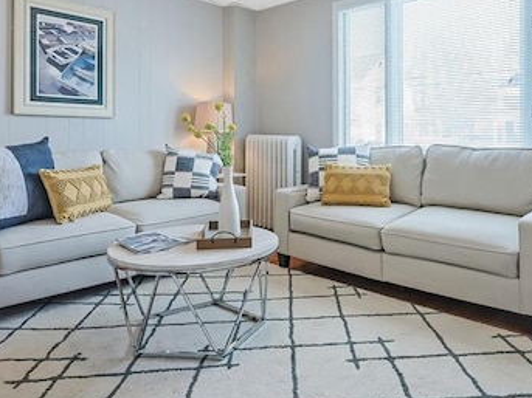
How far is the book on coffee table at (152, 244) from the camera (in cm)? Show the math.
Edges: (121, 247), (186, 238)
Real span ~ 32.0 cm
Apparent span = sqrt((186 - 121)**2 + (247 - 238)**2) = 66 px
Focal length ~ 450 px
Distance from the camera = focal length * real span / apparent span = 450 * 32.0 / 66 = 218.2 cm
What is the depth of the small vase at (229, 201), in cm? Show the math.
Edges: (229, 166), (229, 234)
Real span ~ 35.5 cm
Apparent span = 234 - 166 = 68 px
Distance from the camera = focal length * real span / apparent span = 450 * 35.5 / 68 = 234.9 cm
